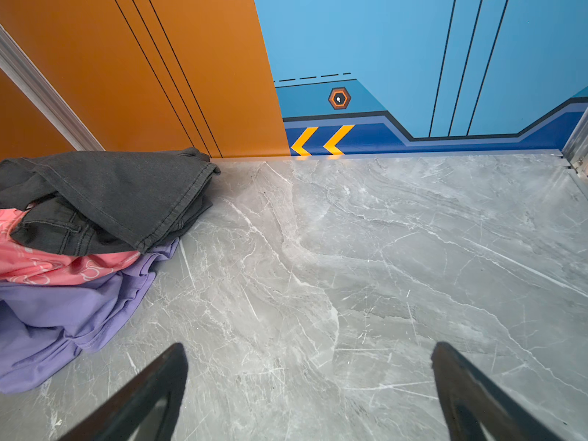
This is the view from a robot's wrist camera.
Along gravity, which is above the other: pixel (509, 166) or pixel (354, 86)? pixel (354, 86)
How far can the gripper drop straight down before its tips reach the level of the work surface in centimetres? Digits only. 23.5
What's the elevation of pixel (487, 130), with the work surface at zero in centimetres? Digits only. 2.3
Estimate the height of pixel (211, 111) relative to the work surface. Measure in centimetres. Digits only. 10.5
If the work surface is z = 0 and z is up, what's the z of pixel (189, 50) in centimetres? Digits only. 22.7
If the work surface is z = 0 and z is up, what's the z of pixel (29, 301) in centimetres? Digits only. 9.1
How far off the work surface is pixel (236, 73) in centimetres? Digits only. 17.8
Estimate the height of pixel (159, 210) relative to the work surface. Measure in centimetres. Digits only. 8.4
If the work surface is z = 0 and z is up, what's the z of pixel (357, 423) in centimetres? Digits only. 0.0
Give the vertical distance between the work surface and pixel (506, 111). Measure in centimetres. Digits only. 6.0
